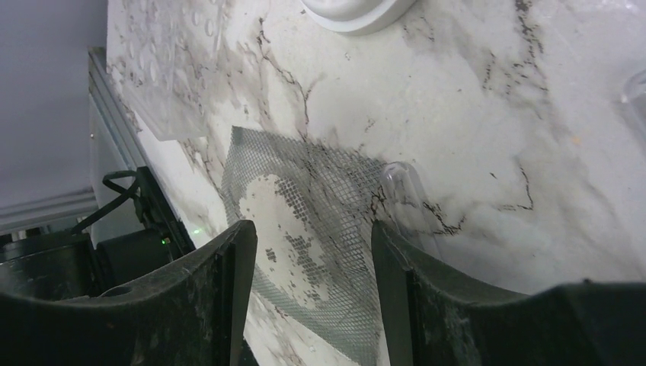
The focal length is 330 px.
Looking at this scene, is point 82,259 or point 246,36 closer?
point 246,36

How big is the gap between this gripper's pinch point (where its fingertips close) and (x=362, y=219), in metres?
0.025

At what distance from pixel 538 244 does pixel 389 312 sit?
2.09 inches

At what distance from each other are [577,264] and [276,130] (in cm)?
14.9

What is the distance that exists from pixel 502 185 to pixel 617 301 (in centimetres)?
8.5

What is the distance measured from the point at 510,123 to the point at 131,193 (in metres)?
0.343

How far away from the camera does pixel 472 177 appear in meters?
0.117

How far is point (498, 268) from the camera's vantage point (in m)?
0.117

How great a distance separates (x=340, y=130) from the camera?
15.6cm

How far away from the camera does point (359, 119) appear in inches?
5.77

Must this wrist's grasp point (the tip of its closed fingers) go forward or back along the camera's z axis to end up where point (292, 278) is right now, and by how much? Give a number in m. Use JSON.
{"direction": "forward", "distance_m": 0.059}

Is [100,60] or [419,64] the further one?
[100,60]

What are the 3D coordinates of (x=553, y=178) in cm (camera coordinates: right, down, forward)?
(7.0, -0.2, 10.0)

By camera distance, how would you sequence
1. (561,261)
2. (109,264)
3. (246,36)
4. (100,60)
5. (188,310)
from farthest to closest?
(100,60)
(109,264)
(246,36)
(561,261)
(188,310)

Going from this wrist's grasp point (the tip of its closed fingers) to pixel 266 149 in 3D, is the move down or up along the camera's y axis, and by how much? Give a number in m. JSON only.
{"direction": "up", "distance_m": 0.040}

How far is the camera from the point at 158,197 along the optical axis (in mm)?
344

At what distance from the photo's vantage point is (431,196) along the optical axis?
130 millimetres

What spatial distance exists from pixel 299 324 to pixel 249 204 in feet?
0.282

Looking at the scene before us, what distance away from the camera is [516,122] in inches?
4.08

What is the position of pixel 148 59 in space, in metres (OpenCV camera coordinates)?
(-0.161, -0.114, 0.298)

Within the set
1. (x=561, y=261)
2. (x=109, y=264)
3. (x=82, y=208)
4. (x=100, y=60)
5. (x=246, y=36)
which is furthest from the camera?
(x=82, y=208)

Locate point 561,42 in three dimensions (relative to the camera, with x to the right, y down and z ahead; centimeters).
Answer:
(6.6, -4.0, 9.2)

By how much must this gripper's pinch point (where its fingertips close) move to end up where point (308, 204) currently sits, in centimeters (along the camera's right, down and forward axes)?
(-0.4, -0.8, 3.4)

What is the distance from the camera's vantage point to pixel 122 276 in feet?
0.968

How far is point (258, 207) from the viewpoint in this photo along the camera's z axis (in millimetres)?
217

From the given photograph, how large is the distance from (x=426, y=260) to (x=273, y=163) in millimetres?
126

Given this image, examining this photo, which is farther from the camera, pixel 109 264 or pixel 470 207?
pixel 109 264
